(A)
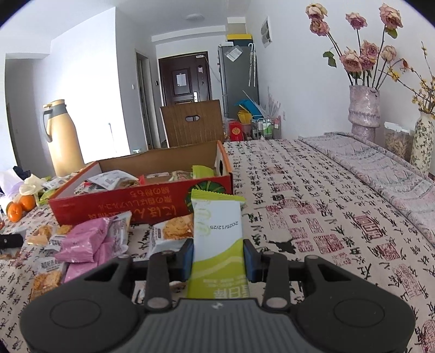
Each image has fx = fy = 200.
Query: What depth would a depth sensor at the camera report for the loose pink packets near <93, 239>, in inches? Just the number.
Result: 8.4
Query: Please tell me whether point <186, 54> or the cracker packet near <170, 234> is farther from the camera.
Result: point <186, 54>
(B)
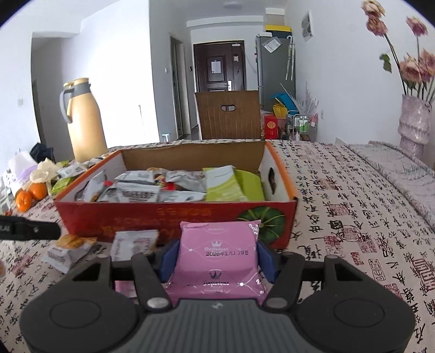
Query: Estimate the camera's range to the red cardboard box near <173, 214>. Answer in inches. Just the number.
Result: 8.2
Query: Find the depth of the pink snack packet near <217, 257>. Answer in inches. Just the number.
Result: 4.9
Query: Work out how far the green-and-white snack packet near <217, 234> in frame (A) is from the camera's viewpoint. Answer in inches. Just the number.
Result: 5.4
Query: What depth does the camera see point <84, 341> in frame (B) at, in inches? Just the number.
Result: 1.3
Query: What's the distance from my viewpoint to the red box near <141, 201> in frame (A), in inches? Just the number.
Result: 11.0
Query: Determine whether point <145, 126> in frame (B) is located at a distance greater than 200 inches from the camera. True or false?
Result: False.
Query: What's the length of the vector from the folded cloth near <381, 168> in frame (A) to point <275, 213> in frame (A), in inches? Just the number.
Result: 14.7
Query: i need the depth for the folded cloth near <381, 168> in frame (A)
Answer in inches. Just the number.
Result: 16.0
